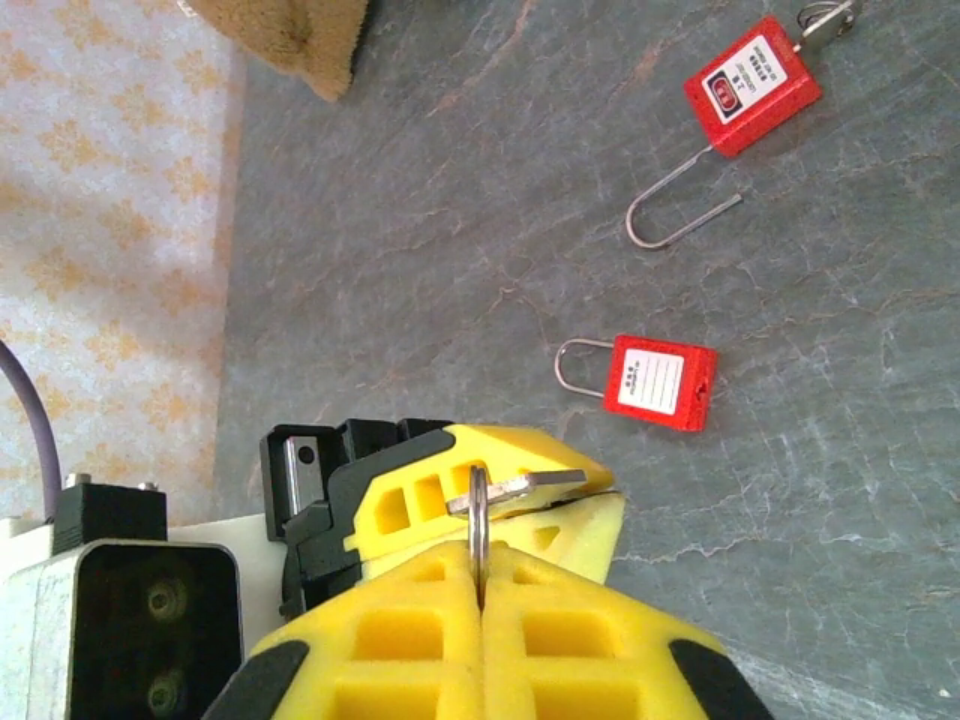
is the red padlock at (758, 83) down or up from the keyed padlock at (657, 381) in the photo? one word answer Up
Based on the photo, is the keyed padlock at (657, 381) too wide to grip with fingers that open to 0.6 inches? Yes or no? Yes
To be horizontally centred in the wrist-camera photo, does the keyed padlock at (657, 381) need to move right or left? Left
